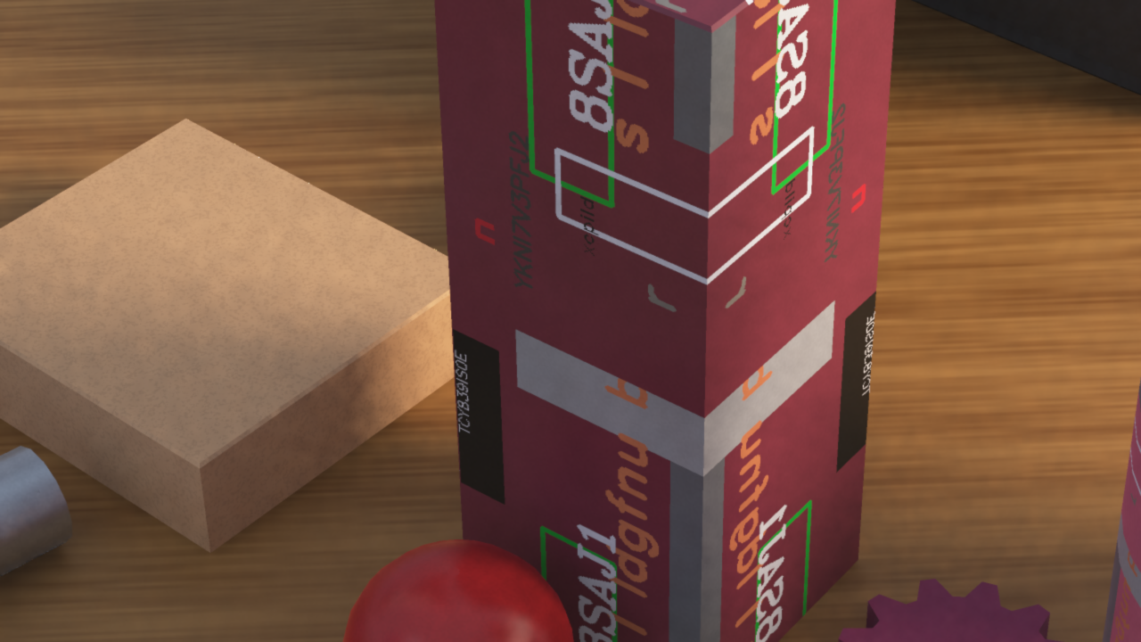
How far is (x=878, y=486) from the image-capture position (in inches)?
28.42

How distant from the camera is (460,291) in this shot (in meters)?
0.629

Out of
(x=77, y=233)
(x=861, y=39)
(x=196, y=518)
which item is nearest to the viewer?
(x=861, y=39)

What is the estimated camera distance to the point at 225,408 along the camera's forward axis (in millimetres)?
704

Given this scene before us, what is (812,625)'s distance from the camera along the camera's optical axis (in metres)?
0.683

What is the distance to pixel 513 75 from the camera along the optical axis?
1.903 feet

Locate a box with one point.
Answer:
(212, 330)

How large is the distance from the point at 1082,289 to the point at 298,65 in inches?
10.17

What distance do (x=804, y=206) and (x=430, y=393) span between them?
182 millimetres

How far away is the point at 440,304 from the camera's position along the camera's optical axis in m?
0.739

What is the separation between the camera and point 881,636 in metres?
0.663

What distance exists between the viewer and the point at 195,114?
86.0 centimetres

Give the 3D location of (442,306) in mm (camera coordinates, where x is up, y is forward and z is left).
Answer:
(4, 740, 34)

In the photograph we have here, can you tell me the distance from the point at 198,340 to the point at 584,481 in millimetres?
137

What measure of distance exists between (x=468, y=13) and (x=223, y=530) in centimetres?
18.4

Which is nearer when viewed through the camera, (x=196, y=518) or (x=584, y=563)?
(x=584, y=563)

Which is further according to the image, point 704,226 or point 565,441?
point 565,441

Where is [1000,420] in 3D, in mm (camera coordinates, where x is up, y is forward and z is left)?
(-26, 742, -114)
